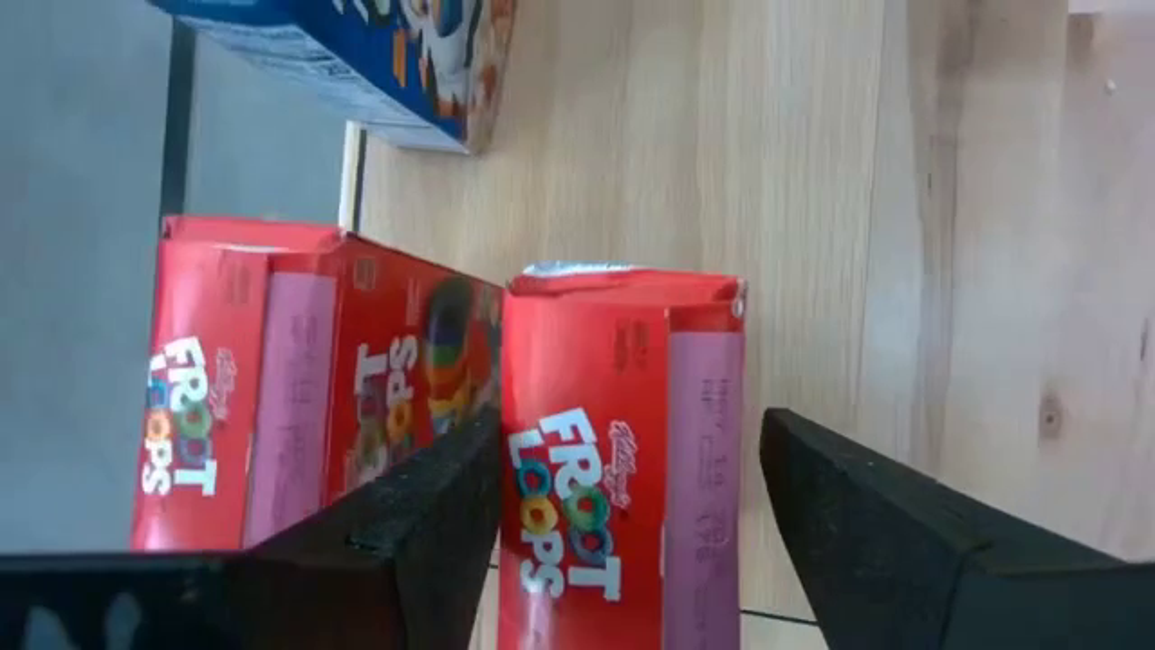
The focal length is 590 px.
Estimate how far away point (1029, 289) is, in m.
0.222
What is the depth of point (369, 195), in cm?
24.0
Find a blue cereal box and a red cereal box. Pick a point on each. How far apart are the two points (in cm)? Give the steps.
Blue cereal box: pixel (399, 60), depth ≈ 16.7 cm
Red cereal box: pixel (623, 342), depth ≈ 8.8 cm
Difference across the image ≈ 9.8 cm
Depth difference = 16.7 - 8.8 = 7.9 cm
Distance = √(difference across the image² + depth difference²) = √(9.8² + 7.9²) = 12.6 cm
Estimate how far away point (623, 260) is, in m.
0.215
